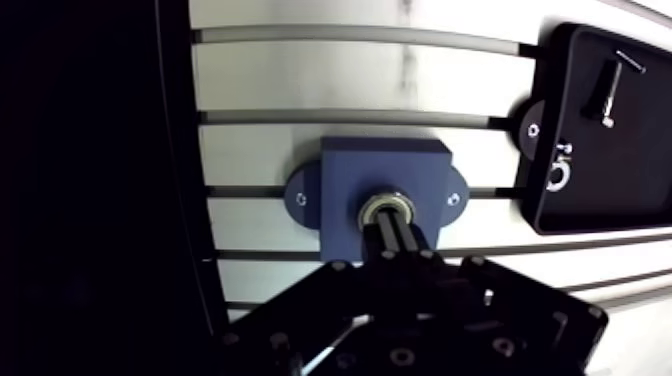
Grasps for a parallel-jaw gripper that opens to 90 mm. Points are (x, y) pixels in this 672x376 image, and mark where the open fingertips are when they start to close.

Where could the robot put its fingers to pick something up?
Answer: [[593, 83], [617, 99]]

